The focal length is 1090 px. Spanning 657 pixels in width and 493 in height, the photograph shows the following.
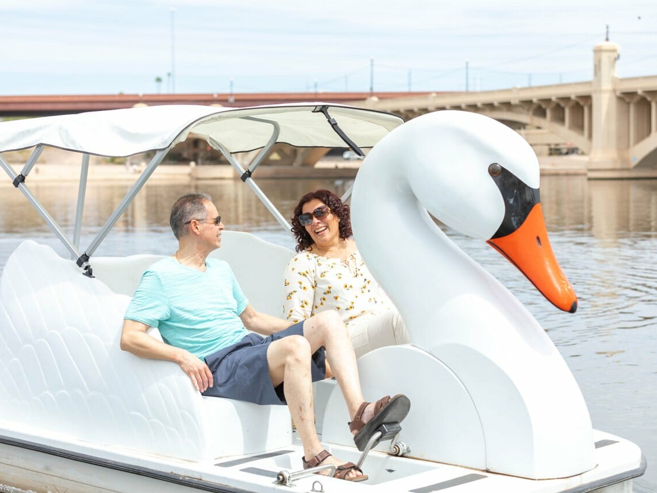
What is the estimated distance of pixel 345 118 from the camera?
21.2 feet

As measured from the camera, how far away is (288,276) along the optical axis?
5.51m

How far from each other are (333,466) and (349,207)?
250 centimetres

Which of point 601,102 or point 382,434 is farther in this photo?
point 601,102

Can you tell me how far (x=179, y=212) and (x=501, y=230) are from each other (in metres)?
1.50

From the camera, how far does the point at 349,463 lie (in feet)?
14.4

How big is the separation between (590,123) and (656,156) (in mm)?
4070

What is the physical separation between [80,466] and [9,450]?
564 millimetres

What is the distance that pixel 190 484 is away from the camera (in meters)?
4.45

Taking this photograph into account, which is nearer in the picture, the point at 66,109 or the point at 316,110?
the point at 316,110

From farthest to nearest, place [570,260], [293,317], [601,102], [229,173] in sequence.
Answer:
[229,173] > [601,102] > [570,260] > [293,317]

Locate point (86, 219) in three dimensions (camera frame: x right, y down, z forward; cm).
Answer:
(-631, -69, 2852)

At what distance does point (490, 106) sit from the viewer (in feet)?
204

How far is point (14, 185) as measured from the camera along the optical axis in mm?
5849

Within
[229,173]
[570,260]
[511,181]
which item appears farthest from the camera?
[229,173]

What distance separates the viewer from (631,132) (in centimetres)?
5519

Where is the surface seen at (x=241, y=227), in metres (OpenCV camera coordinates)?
(-1.99, -0.43, 24.88)

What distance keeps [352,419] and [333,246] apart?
1375 millimetres

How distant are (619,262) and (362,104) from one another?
192 feet

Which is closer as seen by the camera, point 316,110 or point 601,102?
point 316,110

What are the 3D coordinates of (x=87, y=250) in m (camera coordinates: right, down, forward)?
(-1.24, 0.02, 5.60)

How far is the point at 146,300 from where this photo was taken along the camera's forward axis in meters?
4.87

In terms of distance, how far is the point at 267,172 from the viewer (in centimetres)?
6742
